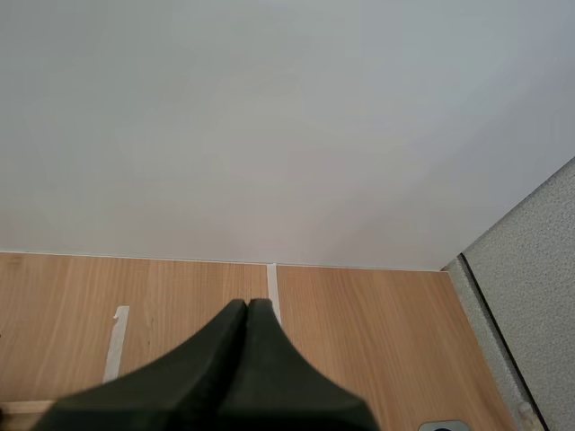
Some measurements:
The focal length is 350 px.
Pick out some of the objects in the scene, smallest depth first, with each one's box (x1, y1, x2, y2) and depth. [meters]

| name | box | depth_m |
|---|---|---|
| white tape strip | [103, 306, 129, 383] | 0.331 |
| wooden block | [278, 267, 515, 431] | 0.425 |
| white tape strip | [267, 263, 281, 324] | 0.442 |

